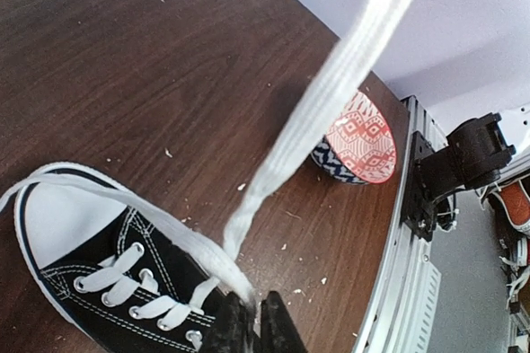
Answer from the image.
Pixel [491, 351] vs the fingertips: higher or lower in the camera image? lower
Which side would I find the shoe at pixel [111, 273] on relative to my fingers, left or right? left
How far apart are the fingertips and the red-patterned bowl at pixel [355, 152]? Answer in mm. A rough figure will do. about 276 mm
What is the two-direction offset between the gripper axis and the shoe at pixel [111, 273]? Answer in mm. 75 mm left and 32 mm down
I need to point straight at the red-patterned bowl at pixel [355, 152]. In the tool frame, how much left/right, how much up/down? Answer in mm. 118 mm right and 57 mm down
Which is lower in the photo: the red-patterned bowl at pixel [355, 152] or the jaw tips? the jaw tips
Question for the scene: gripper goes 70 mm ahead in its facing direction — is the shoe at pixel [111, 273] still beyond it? no
